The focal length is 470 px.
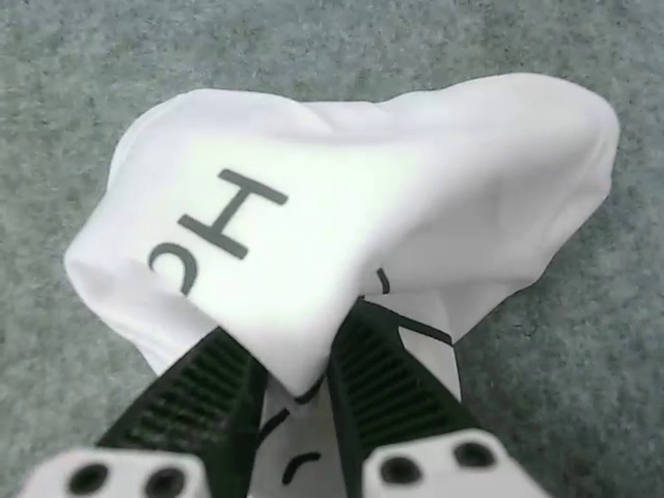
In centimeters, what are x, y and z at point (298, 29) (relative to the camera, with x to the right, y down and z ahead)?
(-1.0, -7.8, 17.3)

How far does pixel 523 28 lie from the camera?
17.1 cm

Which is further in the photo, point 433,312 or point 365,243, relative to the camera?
point 433,312

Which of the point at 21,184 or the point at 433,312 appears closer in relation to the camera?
the point at 433,312

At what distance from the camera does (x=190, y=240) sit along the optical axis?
11.5 centimetres

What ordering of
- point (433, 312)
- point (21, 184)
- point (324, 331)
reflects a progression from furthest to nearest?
point (21, 184), point (433, 312), point (324, 331)

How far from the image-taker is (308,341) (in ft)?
0.35

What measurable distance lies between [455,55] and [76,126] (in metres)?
0.14

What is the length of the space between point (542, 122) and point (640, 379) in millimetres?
86

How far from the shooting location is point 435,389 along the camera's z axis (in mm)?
92

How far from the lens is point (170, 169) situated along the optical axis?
12.4 cm

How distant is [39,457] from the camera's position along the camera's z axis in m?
0.14

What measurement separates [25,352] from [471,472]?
0.14 metres

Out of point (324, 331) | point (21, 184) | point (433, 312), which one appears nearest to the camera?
point (324, 331)

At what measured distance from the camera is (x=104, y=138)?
0.17 m

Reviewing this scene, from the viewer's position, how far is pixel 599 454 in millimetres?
141

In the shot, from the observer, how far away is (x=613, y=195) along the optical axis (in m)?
0.16

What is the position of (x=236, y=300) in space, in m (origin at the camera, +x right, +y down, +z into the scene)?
(-0.021, 0.013, 0.109)

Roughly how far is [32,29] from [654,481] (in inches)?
10.20

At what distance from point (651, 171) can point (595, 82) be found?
1.44 inches

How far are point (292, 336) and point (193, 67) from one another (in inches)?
4.47

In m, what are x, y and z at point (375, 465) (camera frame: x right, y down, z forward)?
(0.008, 0.035, 0.074)

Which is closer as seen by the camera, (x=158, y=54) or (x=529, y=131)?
(x=529, y=131)
